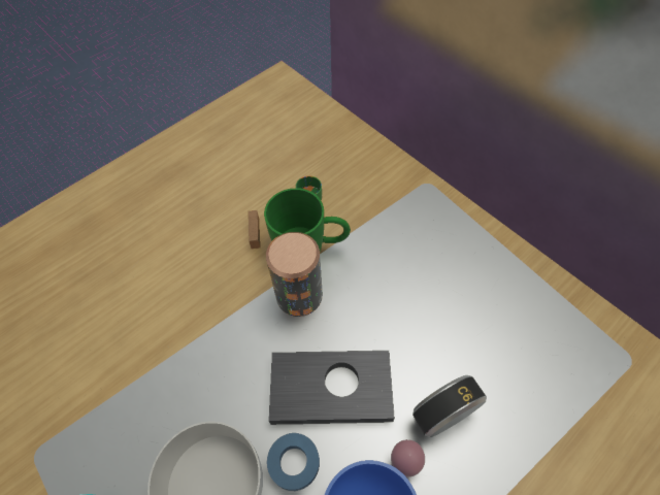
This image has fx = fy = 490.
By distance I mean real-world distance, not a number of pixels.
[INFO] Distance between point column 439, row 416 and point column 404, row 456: 63 mm
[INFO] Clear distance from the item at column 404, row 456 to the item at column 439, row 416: 12 mm
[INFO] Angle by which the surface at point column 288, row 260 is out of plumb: 90°
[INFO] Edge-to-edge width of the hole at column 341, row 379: 43 mm
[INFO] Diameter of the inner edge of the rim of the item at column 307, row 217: 76 mm
